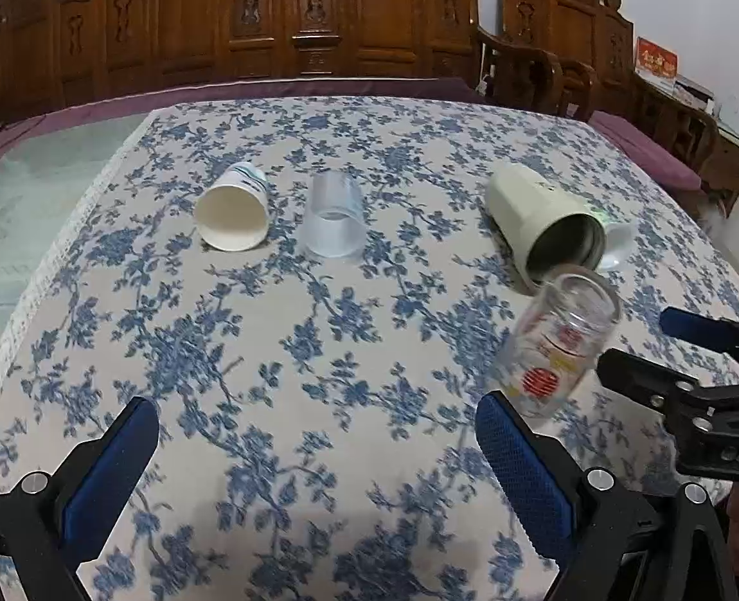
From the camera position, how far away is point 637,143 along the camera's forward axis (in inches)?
41.17

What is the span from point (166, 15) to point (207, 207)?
1.25 metres

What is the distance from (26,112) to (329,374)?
1.75 metres

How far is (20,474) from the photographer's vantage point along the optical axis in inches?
6.96

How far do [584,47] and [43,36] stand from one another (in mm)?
2202

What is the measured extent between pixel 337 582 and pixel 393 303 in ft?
0.72

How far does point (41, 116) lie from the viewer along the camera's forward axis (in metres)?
1.00

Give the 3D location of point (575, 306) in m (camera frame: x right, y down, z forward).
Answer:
(0.116, 0.004, 0.201)

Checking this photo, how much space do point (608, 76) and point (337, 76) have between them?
3.898ft

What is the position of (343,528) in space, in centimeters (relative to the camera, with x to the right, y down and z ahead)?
(-1.1, 13.3, 20.4)

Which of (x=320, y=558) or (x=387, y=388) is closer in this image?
(x=320, y=558)

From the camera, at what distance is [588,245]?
342mm

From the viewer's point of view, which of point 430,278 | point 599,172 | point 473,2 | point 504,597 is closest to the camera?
point 504,597

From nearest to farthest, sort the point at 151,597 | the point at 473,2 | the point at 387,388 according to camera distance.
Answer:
the point at 151,597, the point at 387,388, the point at 473,2

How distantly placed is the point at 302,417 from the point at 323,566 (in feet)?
0.33

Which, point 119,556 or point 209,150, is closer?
point 119,556

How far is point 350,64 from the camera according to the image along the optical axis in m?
1.20

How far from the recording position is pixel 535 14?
114.8 centimetres

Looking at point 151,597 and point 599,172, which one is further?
point 599,172

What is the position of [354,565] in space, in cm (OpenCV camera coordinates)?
(-0.4, 15.0, 18.8)

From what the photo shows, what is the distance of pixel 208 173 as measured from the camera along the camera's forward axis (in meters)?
0.46

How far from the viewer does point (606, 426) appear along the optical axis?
262mm

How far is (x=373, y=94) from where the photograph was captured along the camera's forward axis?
1.08 metres
